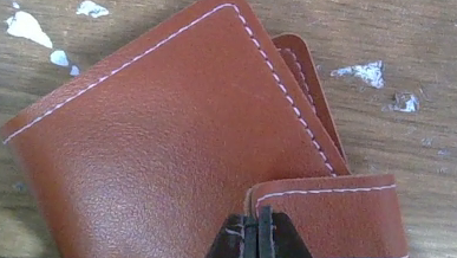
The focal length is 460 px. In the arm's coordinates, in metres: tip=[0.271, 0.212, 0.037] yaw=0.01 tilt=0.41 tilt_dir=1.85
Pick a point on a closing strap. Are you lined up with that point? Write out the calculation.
Closing strap: pixel (344, 215)
Spot straight below the gripper: (269, 199)
Gap right in the picture ≈ 0.018 m
Gap up in the picture ≈ 0.003 m
Picture right, in the arm's axes = (cos(yaw), sin(yaw)) = (cos(0.01), sin(0.01)) = (1.000, 0.010)
Picture up, in the arm's axes = (-sin(yaw), cos(yaw)) = (-0.010, 1.000)
Move = gap right * picture right + gap up * picture up = 0.018 * (1.000, 0.010) + 0.003 * (-0.010, 1.000) = (0.018, 0.003) m
Target = tip + move = (0.271, 0.212) + (0.018, 0.003) = (0.289, 0.215) m
Length of the move = sqrt(0.018^2 + 0.003^2) = 0.018 m
Lined up (within 0.02 m)? 0.018 < 0.02, so yes
